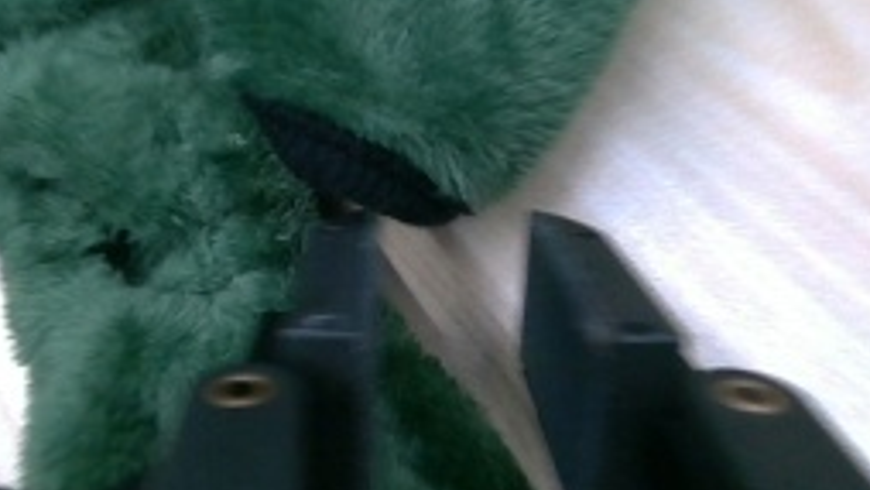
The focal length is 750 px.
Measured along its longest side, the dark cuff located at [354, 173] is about 0.028 m.
